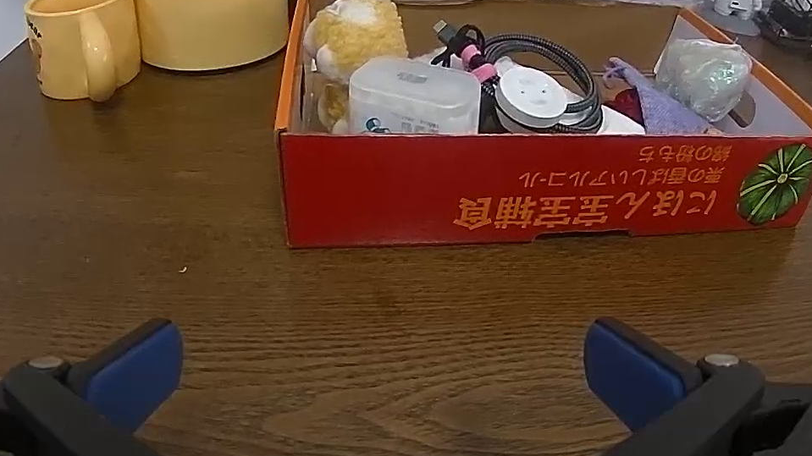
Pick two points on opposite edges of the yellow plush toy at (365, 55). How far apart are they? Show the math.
Physical size ≈ 5.4 cm
Opposite edges: (313, 67), (405, 47)
Apparent size = sqrt((405 - 313)^2 + (67 - 47)^2) = 94 px
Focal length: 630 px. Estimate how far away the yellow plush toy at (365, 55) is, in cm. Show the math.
Depth = focal length * physical size / apparent size = 630 * 5.4 / 94 = 36.2 cm
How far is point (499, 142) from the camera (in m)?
0.297
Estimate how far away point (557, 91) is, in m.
0.352
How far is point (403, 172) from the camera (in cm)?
30.5
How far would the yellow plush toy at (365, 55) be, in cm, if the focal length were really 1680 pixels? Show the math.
Depth = focal length * physical size / apparent size = 1680 * 5.4 / 94 = 96.5 cm
